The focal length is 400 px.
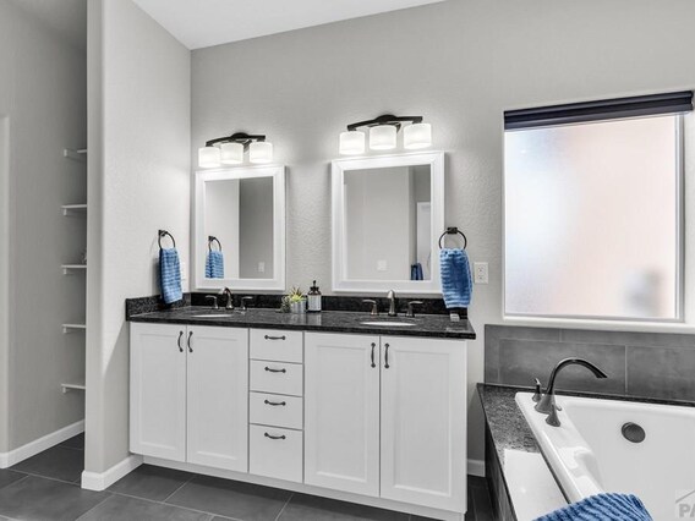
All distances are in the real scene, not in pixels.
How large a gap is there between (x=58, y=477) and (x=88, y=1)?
2710mm

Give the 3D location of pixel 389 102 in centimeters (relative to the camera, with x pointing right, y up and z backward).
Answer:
(27, 102, -261)

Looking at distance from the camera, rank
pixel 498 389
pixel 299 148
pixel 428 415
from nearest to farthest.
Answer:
1. pixel 428 415
2. pixel 498 389
3. pixel 299 148

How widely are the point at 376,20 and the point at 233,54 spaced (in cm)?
106

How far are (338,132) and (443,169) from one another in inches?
29.3

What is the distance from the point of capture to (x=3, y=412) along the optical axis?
93.3 inches

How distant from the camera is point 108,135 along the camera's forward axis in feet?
7.29

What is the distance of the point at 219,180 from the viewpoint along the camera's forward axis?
2.93m

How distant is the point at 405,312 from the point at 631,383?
123 centimetres

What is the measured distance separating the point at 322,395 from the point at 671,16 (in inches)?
106

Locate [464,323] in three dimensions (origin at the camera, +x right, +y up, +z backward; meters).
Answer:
(0.63, -0.34, -2.23)

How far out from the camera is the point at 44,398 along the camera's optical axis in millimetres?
2621

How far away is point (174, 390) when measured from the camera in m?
2.29

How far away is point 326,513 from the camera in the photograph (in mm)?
2019

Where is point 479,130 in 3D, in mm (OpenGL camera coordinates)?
(781, 778, -2450)

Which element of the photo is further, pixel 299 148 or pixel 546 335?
pixel 299 148

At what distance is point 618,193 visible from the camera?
7.88 feet

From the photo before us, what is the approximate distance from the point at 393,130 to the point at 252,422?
1890 mm

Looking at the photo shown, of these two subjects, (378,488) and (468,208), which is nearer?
(378,488)

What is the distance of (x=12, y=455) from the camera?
2382mm

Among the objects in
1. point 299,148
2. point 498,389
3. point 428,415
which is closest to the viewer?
point 428,415

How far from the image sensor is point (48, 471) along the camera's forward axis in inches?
91.7
